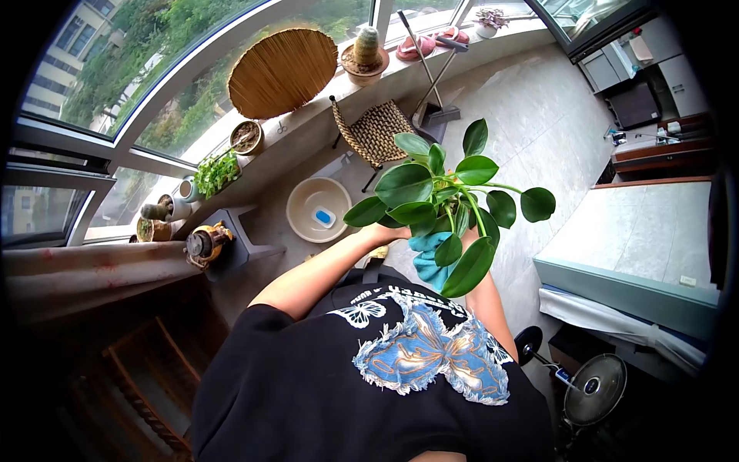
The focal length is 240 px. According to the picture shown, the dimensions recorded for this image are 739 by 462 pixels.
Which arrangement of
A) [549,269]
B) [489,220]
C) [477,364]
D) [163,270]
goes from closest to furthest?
[477,364], [489,220], [163,270], [549,269]

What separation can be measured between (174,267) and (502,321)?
1.243 metres

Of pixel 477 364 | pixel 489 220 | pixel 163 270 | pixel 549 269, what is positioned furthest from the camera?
pixel 549 269

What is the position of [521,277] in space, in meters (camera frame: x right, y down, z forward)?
(1.199, 0.378, 1.495)

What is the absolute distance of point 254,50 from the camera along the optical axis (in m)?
0.535

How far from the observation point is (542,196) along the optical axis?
0.294 m

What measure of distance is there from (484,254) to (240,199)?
1.207 meters

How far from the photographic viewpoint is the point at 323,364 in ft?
0.609

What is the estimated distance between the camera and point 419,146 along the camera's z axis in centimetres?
37.5

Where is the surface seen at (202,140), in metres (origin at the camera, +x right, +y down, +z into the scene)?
(-0.785, -0.423, 0.881)

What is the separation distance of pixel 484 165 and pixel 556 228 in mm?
1947

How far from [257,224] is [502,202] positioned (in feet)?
4.973

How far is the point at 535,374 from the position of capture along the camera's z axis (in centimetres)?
161.0

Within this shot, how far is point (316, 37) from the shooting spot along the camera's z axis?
61.4cm

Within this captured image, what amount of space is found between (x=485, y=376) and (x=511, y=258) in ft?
5.298

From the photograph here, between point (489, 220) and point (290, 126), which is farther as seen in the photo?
point (290, 126)

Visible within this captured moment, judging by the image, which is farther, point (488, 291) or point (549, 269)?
point (549, 269)

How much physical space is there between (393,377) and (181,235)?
3.995 feet

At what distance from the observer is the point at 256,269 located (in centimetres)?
145.9

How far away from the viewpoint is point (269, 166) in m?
1.090

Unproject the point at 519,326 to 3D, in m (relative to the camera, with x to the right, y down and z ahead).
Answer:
(1.273, 0.808, 1.527)

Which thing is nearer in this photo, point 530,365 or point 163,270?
point 163,270

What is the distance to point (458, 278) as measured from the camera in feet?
0.851
